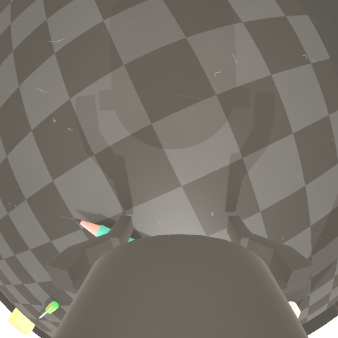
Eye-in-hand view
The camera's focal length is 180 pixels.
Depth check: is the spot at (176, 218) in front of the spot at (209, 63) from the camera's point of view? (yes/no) no
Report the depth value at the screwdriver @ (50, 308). approx. 0.189 metres
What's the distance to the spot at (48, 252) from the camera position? approx. 0.174 metres
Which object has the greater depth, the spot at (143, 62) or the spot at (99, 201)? the spot at (99, 201)
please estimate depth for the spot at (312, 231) approx. 0.154 metres
